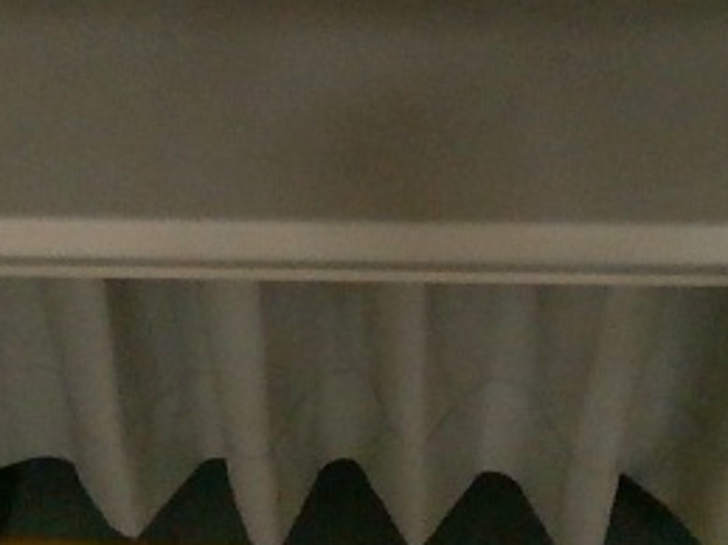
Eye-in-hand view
The estimated depth of pixel (698, 484) from the camera is 34.8 inches.
The estimated depth of pixel (136, 360) from the camera is 32.7 inches.
The estimated depth of pixel (445, 526) from the camera is 36.2 inches.
The estimated depth of pixel (223, 467) from the camera is 37.2 inches.
The estimated depth of pixel (423, 436) from the camera is 33.2 inches.
The estimated depth of pixel (406, 462) from the camera is 33.7 inches.
The distance from the camera to pixel (192, 428) comes out to 34.6 inches.
